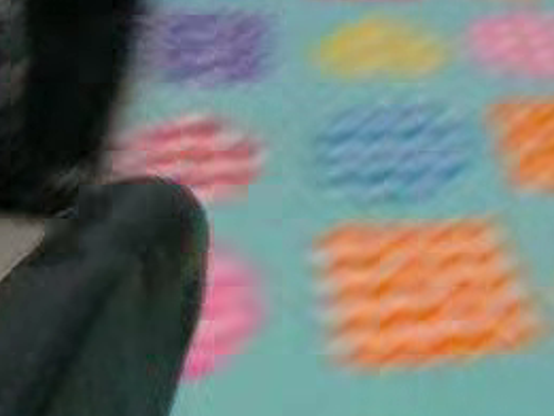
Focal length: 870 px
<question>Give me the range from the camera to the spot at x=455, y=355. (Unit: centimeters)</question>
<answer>52.2</answer>
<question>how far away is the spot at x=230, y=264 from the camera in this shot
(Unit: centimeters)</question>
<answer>59.5</answer>
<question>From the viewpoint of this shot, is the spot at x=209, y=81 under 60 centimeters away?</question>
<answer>Nope</answer>
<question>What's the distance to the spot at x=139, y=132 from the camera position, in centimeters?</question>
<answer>71.6</answer>
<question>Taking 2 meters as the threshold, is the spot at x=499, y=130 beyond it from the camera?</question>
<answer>Nope</answer>
